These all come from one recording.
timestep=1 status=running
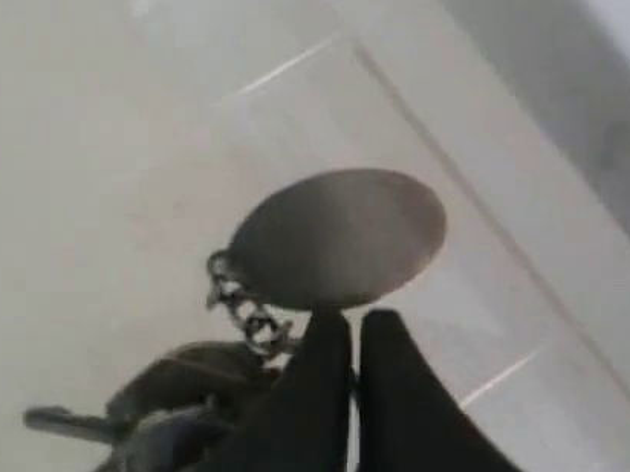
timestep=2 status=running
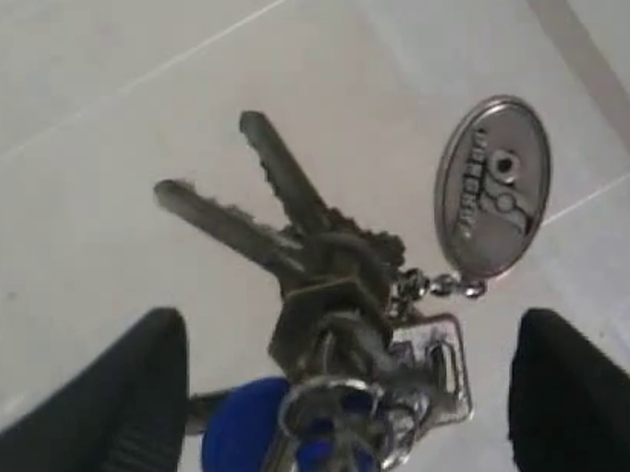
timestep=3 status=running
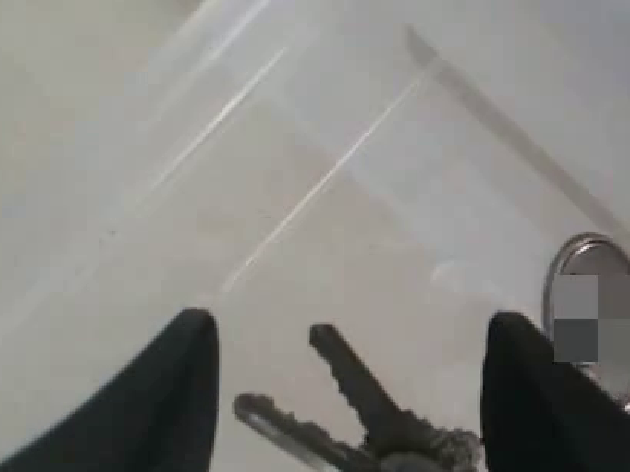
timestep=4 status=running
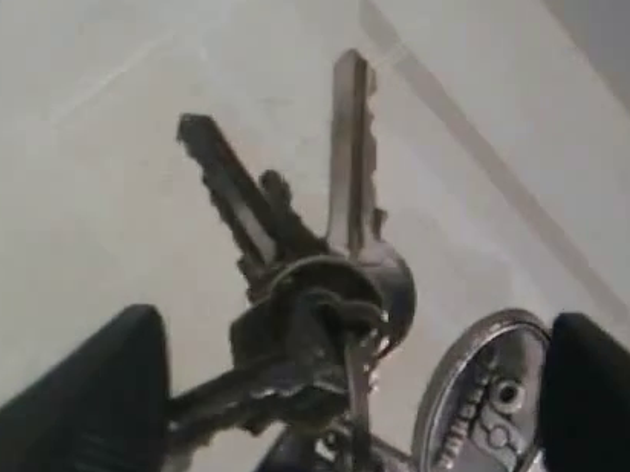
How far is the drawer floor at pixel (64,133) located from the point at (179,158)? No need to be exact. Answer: around 39 millimeters
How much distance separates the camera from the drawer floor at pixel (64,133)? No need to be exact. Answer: around 264 millimeters
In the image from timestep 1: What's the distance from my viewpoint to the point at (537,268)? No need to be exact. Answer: around 302 millimeters
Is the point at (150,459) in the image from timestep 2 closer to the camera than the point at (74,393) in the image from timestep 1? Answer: yes
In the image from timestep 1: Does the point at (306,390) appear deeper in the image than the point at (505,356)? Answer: no
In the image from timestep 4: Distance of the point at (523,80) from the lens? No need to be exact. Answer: around 293 millimeters
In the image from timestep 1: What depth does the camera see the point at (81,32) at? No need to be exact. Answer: around 283 millimeters
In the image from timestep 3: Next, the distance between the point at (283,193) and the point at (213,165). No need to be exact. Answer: around 31 millimeters
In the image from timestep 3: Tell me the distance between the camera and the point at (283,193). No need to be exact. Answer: around 316 millimeters
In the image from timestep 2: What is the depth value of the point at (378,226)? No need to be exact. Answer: around 312 millimeters
